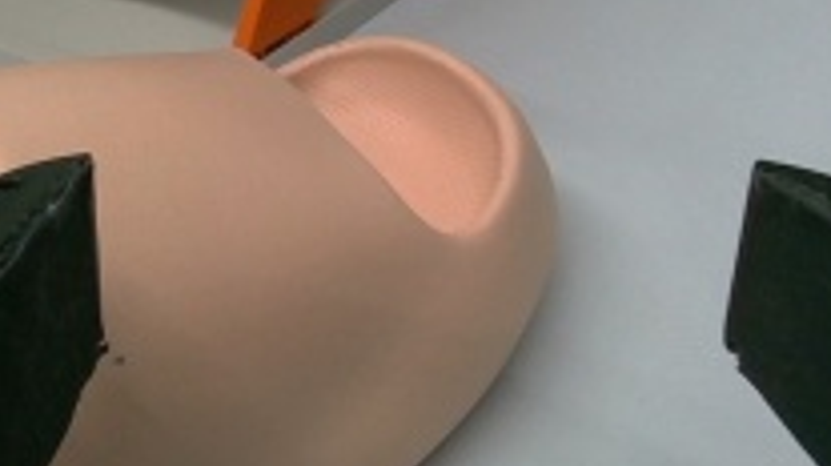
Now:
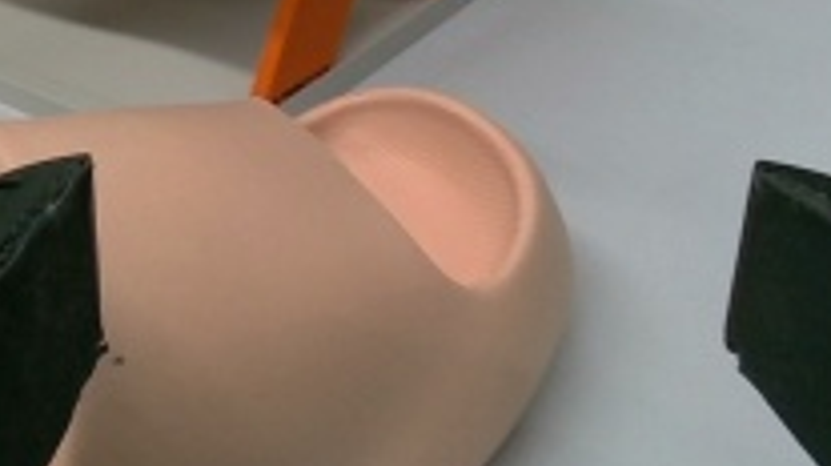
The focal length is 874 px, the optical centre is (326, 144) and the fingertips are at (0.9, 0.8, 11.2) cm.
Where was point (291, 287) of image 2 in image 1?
[267, 238]
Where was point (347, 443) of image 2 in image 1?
[326, 396]
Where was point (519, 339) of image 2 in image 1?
[501, 286]
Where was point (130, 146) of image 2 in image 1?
[109, 103]
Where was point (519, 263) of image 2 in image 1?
[502, 210]
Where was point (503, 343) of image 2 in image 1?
[485, 291]
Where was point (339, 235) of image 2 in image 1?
[319, 188]
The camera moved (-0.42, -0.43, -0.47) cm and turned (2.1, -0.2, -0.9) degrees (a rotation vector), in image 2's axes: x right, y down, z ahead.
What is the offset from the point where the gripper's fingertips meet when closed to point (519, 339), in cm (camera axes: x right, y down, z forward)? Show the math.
Match in image 1: (501, 286)
Lens distortion: small
Without the rotation = (501, 286) rotated by (-2.1, 0.2, 0.9) degrees = (503, 322)
Parallax in y = 322 − 339 = -17 px
Pixels from centre = 322 − 144 = 178 px
Depth = (focal length × move down − pixels from centre × move ahead) ÷ parallax = (874 × (-0.43) − 178 × (-0.47)) ÷ (-17) = (-375.82 − (-83.66)) ÷ (-17) = -292.16 ÷ (-17) = 17.2 cm
Right of the camera = (x − centre x) × depth ÷ focal length = (519 − 326) × 17.2 ÷ 874 = 3.8 cm
Down from the camera = (y − centre y) × depth ÷ focal length = (339 − 144) × 17.2 ÷ 874 = 3.8 cm
From the fingertips = (right, down, depth) − fingertips = (3.8, 3.8, 17.2) − (0.9, 0.8, 11.2) = (2.9, 3.0, 6.0) cm
Would closing now pinch that exact spot? no
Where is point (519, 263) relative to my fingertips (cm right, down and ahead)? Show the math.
Match in image 1: (502, 210)
Lens distortion: small
Without the rotation = (502, 210) rotated by (-2.1, 0.2, 0.9) degrees = (504, 245)
Parallax in y = 245 − 263 = -18 px
Pixels from centre = 245 − 144 = 101 px
Depth = (focal length × move down − pixels from centre × move ahead) ÷ parallax = (874 × (-0.43) − 101 × (-0.47)) ÷ (-18) = (-375.82 − (-47.47)) ÷ (-18) = -328.35 ÷ (-18) = 18.2 cm
Right of the camera = (x − centre x) × depth ÷ focal length = (519 − 326) × 18.2 ÷ 874 = 4.0 cm
Down from the camera = (y − centre y) × depth ÷ focal length = (263 − 144) × 18.2 ÷ 874 = 2.5 cm
From the fingertips = (right, down, depth) − fingertips = (4.0, 2.5, 18.2) − (0.9, 0.8, 11.2) = (3.1, 1.7, 7.0) cm
Would closing now pinch that exact spot? no
